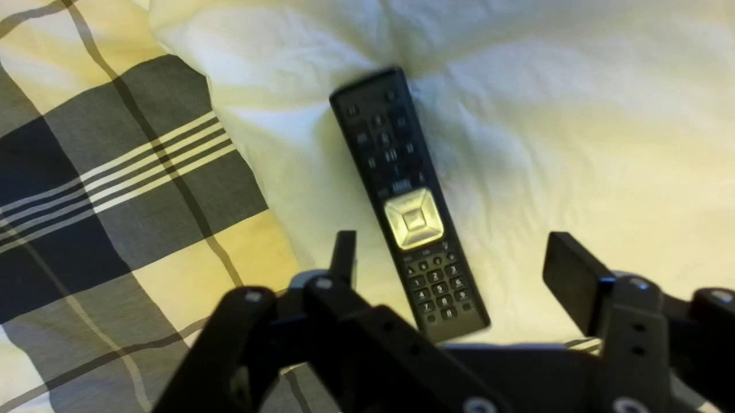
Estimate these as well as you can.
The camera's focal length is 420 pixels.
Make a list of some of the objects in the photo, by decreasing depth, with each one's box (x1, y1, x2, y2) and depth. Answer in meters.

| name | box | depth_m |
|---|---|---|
| plaid blanket | [0, 0, 336, 413] | 0.384 |
| black remote control | [330, 68, 490, 342] | 0.271 |

